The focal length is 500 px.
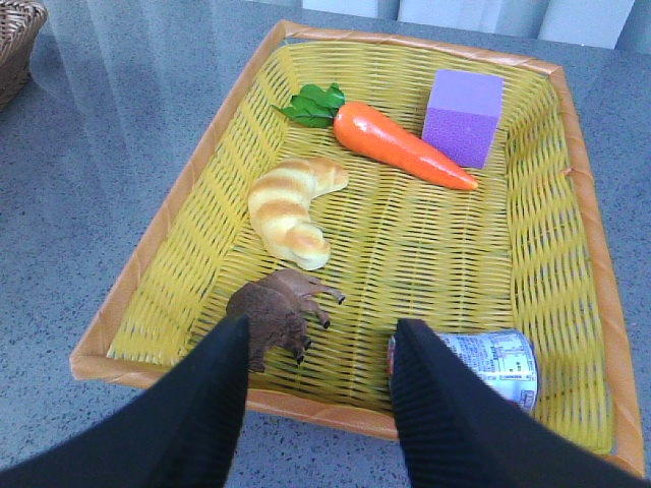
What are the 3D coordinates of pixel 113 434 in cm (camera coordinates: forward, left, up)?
(6.7, 2.9, -2.7)

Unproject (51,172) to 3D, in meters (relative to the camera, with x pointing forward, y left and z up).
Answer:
(0.438, 0.242, 0.053)

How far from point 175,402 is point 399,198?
36.6cm

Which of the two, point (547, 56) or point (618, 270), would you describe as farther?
point (547, 56)

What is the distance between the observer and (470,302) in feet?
1.18

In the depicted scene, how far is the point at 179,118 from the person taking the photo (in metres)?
0.50

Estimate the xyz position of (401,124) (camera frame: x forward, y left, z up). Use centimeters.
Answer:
(49.0, -7.1, 10.7)

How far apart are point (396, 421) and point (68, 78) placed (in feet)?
1.80

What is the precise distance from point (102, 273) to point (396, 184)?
24.8 cm

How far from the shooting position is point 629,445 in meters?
0.24

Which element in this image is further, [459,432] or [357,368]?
[357,368]

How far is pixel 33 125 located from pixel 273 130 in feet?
0.76

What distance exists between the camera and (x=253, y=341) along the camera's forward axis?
310 mm

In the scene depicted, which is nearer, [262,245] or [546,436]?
[546,436]

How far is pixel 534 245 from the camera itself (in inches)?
14.52

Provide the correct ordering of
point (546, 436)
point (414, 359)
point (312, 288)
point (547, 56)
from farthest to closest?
1. point (547, 56)
2. point (312, 288)
3. point (414, 359)
4. point (546, 436)

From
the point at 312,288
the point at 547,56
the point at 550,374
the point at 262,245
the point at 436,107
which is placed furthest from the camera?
the point at 547,56

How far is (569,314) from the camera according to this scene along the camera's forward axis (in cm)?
30.9

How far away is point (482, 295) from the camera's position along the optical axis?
366 millimetres

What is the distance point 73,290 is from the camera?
360 mm

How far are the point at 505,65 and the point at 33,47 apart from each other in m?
0.47

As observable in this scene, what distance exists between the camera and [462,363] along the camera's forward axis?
9.3cm

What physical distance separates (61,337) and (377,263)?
22.6cm
